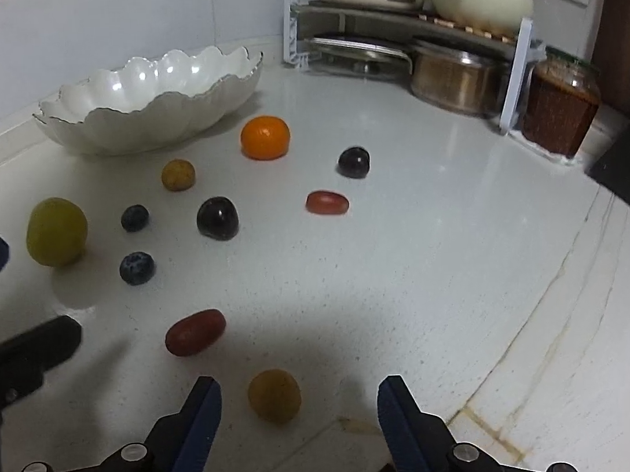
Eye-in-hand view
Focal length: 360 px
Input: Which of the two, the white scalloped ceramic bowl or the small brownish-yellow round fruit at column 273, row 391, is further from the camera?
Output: white scalloped ceramic bowl
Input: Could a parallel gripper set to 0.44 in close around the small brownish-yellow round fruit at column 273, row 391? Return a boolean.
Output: False
